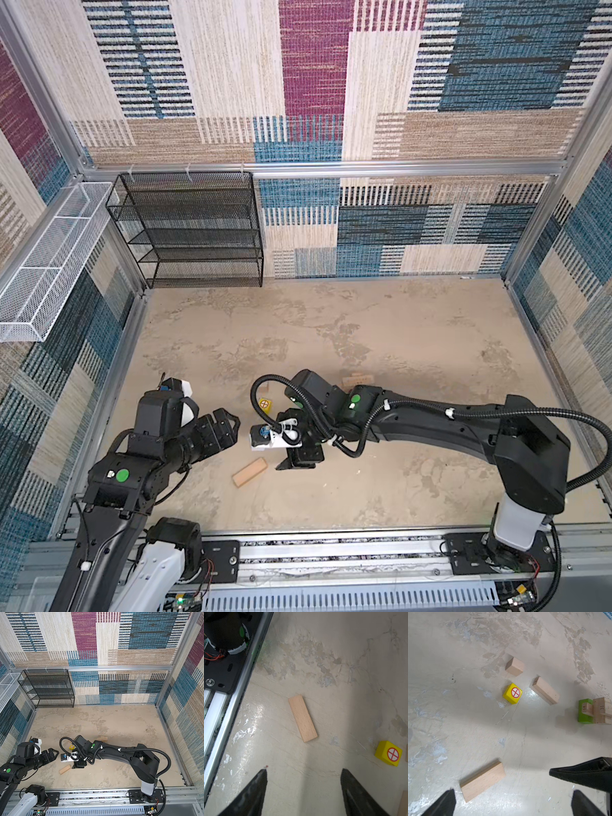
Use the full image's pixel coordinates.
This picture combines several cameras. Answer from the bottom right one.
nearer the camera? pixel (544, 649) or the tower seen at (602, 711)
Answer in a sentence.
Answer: In the depth comparison of pixel (544, 649) and the tower seen at (602, 711), the closer one is the tower seen at (602, 711).
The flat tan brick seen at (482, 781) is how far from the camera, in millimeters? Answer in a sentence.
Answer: Measured from the camera, the flat tan brick seen at (482, 781) is 245 millimeters away.
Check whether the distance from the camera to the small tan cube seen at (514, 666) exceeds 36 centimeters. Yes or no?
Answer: No.
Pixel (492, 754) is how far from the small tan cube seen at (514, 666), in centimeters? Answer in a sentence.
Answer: The direct distance between the small tan cube seen at (514, 666) and pixel (492, 754) works out to 16.6 centimeters.
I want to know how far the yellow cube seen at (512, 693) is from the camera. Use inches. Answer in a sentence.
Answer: The estimated depth of the yellow cube seen at (512, 693) from the camera is 10.9 inches.
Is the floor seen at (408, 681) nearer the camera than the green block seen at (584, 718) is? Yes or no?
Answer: Yes.
